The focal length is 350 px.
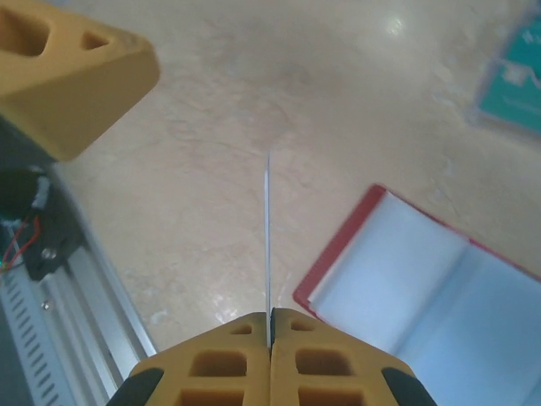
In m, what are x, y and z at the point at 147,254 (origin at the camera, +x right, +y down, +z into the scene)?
(-0.113, 0.048, 0.321)

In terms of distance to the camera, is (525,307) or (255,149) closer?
(525,307)

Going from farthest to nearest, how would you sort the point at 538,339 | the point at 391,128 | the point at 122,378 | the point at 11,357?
the point at 11,357 > the point at 122,378 > the point at 391,128 > the point at 538,339

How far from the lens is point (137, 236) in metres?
0.331

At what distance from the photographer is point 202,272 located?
0.294 metres

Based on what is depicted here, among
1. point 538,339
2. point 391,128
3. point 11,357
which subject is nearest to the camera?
point 538,339

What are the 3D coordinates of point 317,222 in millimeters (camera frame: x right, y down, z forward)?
(36, 15, 270)

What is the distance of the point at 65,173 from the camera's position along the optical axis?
395mm

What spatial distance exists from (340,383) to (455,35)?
301 millimetres

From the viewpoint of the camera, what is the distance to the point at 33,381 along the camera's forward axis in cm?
32.4

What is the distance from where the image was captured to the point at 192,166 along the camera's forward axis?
33.1 cm

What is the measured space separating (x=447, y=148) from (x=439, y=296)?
0.346 ft

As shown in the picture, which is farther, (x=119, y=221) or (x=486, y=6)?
(x=119, y=221)

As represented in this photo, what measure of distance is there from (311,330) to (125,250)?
11.52 inches

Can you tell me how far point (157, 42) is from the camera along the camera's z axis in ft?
1.324

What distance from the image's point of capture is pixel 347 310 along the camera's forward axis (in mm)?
237

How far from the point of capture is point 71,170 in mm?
393

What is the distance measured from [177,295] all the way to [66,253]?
14.1 centimetres

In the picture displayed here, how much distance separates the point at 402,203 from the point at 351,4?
0.648 ft

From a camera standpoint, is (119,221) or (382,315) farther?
(119,221)

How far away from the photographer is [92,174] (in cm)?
37.9

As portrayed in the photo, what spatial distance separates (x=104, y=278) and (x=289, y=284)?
0.608ft

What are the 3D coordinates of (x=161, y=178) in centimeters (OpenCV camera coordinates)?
(-10.6, -2.4, 34.1)
